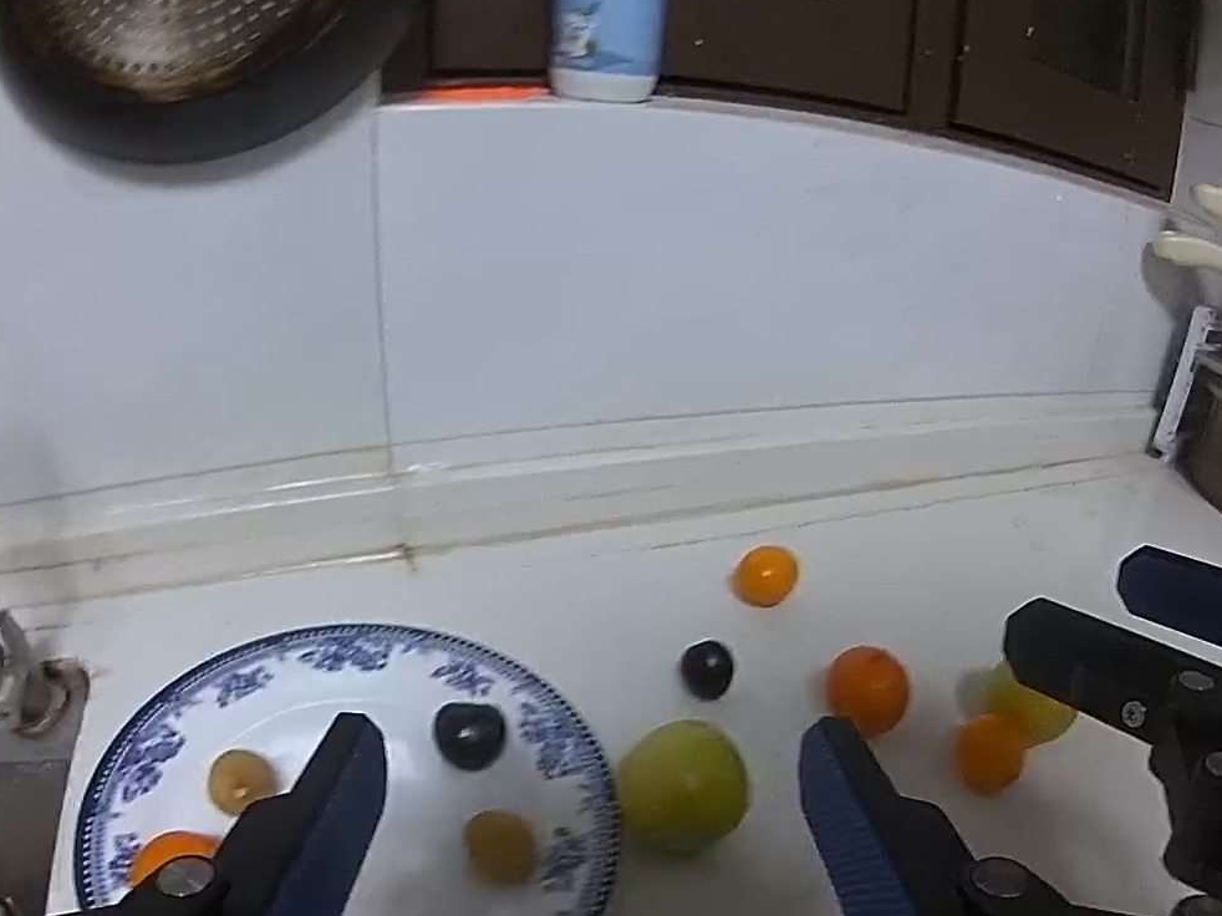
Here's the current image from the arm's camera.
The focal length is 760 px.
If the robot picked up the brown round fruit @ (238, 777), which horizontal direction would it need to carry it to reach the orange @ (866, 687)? right
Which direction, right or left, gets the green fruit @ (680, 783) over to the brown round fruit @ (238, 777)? left
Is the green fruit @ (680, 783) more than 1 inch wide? yes
